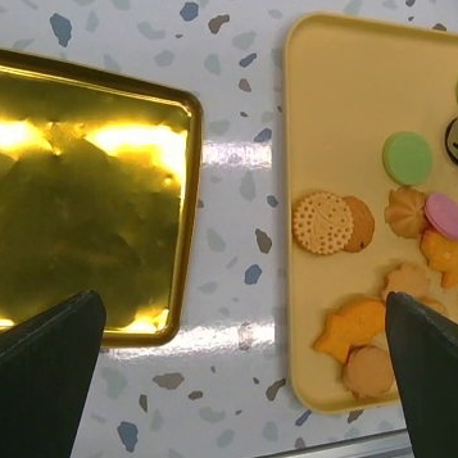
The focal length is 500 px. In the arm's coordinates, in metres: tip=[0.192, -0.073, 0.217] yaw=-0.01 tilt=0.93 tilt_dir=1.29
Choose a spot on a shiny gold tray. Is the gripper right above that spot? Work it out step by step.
Shiny gold tray: pixel (44, 181)
Where the gripper would land: (151, 265)
Error right in the image ≈ -0.068 m
Error up in the image ≈ 0.054 m
Image right, in the arm's axes = (cos(yaw), sin(yaw)) = (cos(-0.01), sin(-0.01)) = (1.000, -0.010)
Image up, in the arm's axes = (-sin(yaw), cos(yaw)) = (0.010, 1.000)
Move = error right · image right + error up · image up = -0.068 · (1.000, -0.010) + 0.054 · (0.010, 1.000) = (-0.067, 0.055) m
New position = tip + move = (0.192, -0.073) + (-0.067, 0.055) = (0.125, -0.018) m
Distance to move = √((-0.067)² + 0.055²) = 0.087 m
Lined up (within 0.02 m)? 0.087 ≥ 0.02, so no
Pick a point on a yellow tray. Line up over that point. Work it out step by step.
Yellow tray: pixel (366, 81)
Where the gripper would land: (151, 265)
Error right in the image ≈ 0.170 m
Error up in the image ≈ 0.146 m
Image right, in the arm's axes = (cos(yaw), sin(yaw)) = (cos(-0.01), sin(-0.01)) = (1.000, -0.010)
Image up, in the arm's axes = (-sin(yaw), cos(yaw)) = (0.010, 1.000)
Move = error right · image right + error up · image up = 0.170 · (1.000, -0.010) + 0.146 · (0.010, 1.000) = (0.171, 0.144) m
New position = tip + move = (0.192, -0.073) + (0.171, 0.144) = (0.363, 0.071) m
Distance to move = √(0.171² + 0.144²) = 0.224 m
Lined up before moving (within 0.02 m)? 0.224 ≥ 0.02, so no
